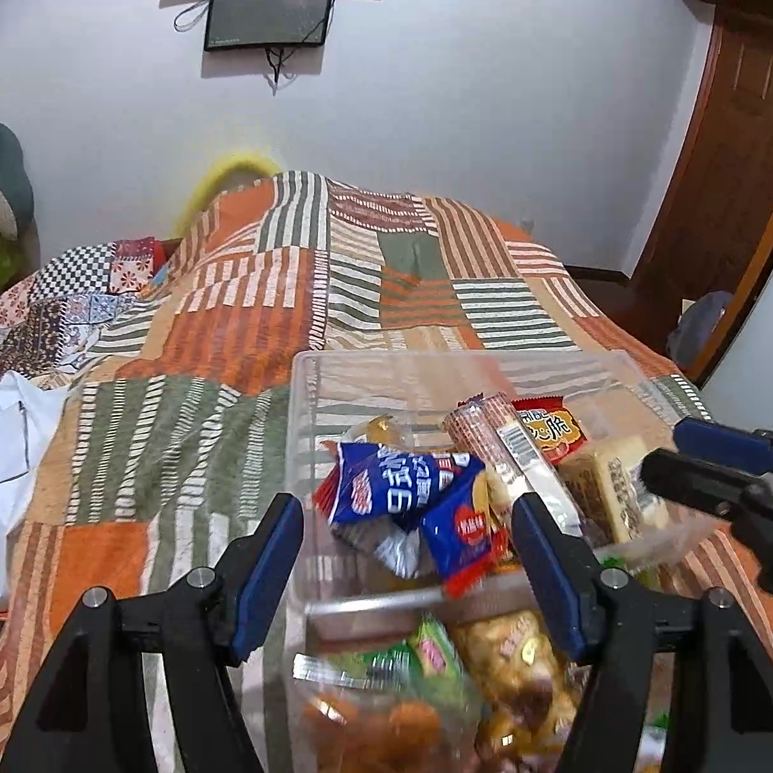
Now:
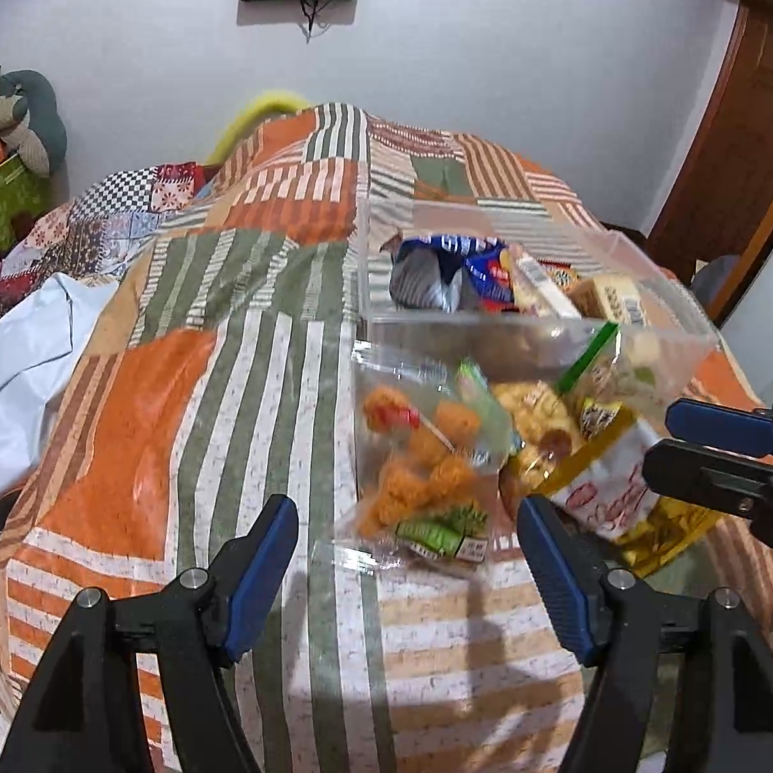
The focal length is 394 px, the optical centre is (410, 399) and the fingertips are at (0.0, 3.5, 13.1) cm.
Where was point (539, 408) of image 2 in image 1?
[518, 657]
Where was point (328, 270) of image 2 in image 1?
[271, 433]
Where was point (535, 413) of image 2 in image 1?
[513, 665]
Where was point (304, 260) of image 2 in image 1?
[242, 423]
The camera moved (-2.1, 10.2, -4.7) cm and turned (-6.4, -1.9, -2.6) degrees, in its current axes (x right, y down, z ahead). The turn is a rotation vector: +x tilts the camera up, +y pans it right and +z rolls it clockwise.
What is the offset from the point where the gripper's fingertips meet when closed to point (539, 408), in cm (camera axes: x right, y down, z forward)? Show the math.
In image 1: (518, 657)
Lens distortion: too large to triangulate
Depth ≈ 20.9 cm
Right of the camera ≈ 7.1 cm
Down from the camera ≈ 0.5 cm
From the fingertips = (right, down, depth) − fingertips = (7.1, 0.5, 20.9) − (0.0, 3.5, 13.1) = (7.1, -3.0, 7.8) cm
Between the fingers? no
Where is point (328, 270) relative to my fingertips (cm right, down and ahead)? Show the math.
In image 1: (271, 433)
Lens distortion: too large to triangulate
Depth ≈ 31.5 cm
Right of the camera ≈ -6.9 cm
Down from the camera ≈ -10.9 cm
From the fingertips = (right, down, depth) − fingertips = (-6.9, -10.9, 31.5) − (0.0, 3.5, 13.1) = (-6.9, -14.4, 18.4) cm
Between the fingers? no
